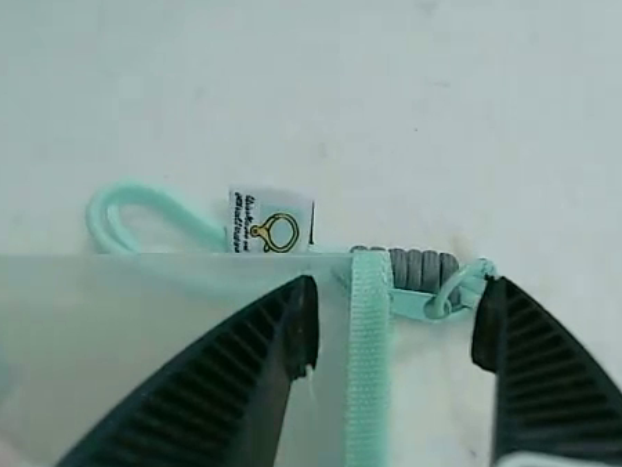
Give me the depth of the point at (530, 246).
20.6cm
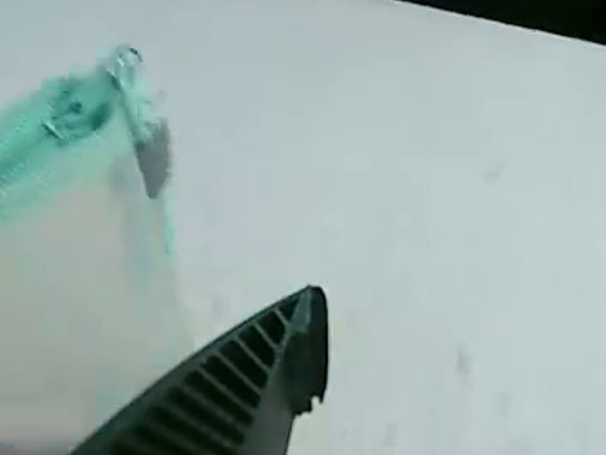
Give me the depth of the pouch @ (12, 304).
39.8cm
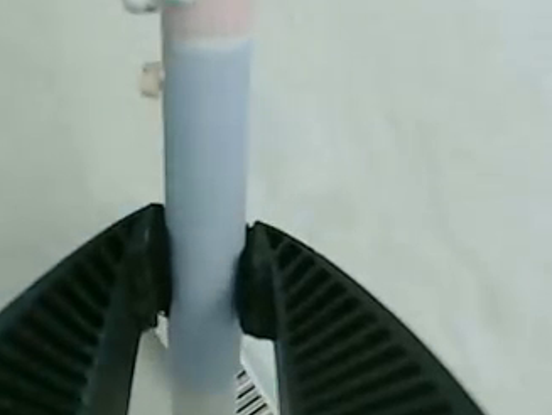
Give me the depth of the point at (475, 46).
21.7cm
